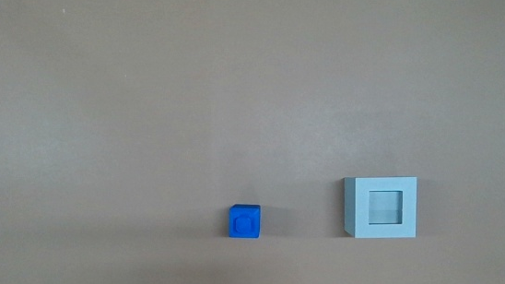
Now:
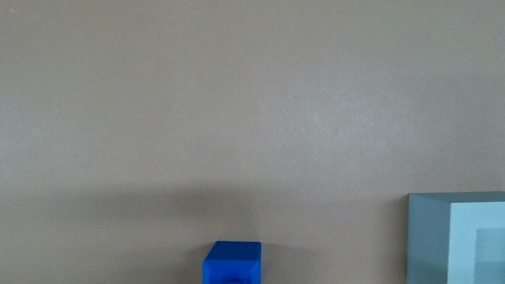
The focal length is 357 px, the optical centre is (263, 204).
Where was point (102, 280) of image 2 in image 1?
[168, 226]
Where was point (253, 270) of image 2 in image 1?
[256, 213]
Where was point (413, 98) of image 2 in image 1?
[345, 124]
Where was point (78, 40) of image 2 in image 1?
[161, 91]
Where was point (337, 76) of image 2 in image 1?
[303, 112]
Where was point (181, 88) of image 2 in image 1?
[217, 118]
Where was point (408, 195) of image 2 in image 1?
[344, 179]
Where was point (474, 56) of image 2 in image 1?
[378, 102]
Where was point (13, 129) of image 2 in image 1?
[122, 139]
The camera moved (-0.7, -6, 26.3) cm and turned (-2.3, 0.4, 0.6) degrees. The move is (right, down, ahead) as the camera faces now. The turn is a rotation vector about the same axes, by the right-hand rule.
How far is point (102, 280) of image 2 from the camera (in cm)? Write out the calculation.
Same point in image 1: (168, 226)
Lens distortion: small
Corrected for the turn = (168, 226) rotated by (2.3, -0.4, -0.6) degrees = (166, 213)
Shift in y = 213 - 280 = -67 px
Pixels from centre = 213 - 204 = 9 px
Depth = (focal length · move down - pixels from centre · move ahead) / shift = (357 · (-6) - 9 · 26.3) / (-67) = (-2142 - 236.7) / (-67) = -2378.7 / (-67) = 35.5 cm
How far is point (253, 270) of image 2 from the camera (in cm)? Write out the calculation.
Same point in image 1: (256, 213)
Lens distortion: small
Corrected for the turn = (256, 213) rotated by (2.3, -0.4, -0.6) degrees = (254, 199)
Shift in y = 199 - 270 = -71 px
Pixels from centre = 199 - 204 = -5 px
Depth = (focal length · move down - pixels from centre · move ahead) / shift = (357 · (-6) - (-5) · 26.3) / (-71) = (-2142 - (-131.5)) / (-71) = -2010.5 / (-71) = 28.3 cm
